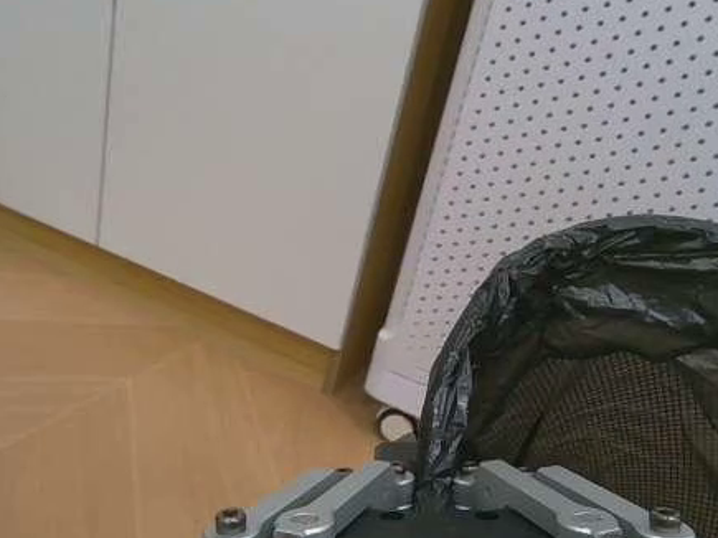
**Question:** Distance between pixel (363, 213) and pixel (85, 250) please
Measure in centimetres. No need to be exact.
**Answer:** 52 cm

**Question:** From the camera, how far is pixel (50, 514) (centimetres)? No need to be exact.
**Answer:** 57 cm

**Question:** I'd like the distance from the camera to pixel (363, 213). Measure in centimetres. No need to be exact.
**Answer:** 76 cm

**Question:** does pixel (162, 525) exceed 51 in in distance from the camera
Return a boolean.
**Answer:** false

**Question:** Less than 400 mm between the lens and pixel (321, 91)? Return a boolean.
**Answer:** false

